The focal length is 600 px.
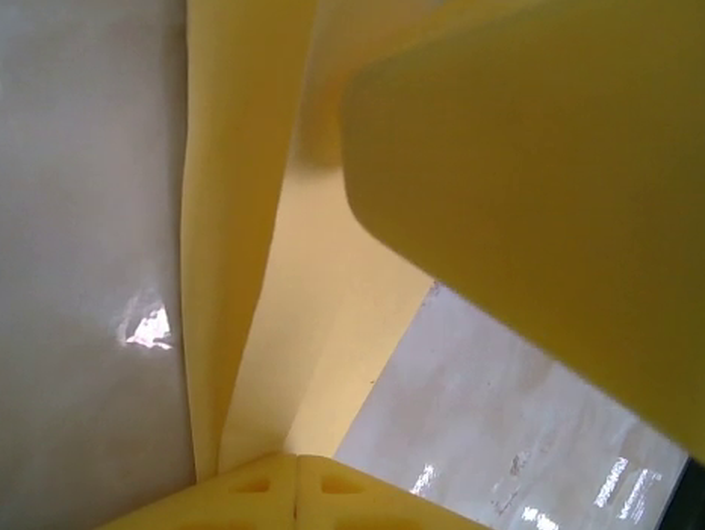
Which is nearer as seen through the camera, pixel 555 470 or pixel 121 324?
pixel 121 324

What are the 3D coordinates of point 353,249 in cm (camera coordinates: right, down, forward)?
(0.0, -0.2, 9.2)

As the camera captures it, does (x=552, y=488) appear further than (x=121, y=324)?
Yes

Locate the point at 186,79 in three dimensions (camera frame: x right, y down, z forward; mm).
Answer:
(-20, -22, 70)

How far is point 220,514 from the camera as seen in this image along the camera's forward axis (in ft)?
0.233

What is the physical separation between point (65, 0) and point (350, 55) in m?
0.037

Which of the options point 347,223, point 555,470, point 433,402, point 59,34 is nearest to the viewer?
point 59,34

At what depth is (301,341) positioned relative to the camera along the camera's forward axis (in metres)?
0.089

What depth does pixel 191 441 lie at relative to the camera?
0.080 metres

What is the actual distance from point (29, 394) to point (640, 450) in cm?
24.6

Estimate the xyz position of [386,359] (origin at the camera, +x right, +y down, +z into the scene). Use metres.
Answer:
(0.006, 0.017, 0.108)

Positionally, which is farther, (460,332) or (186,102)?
(460,332)

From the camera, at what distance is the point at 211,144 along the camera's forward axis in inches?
2.82

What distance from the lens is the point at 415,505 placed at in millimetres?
76

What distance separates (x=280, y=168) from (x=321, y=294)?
0.85 inches

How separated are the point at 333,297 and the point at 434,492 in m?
0.063

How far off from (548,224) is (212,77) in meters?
0.045

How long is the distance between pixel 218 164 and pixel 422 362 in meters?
0.063

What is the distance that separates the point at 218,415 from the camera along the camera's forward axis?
0.081m

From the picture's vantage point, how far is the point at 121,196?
66mm

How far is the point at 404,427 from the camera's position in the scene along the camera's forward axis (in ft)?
0.387

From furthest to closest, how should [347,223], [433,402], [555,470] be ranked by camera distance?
1. [555,470]
2. [433,402]
3. [347,223]

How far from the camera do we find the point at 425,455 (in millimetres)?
126
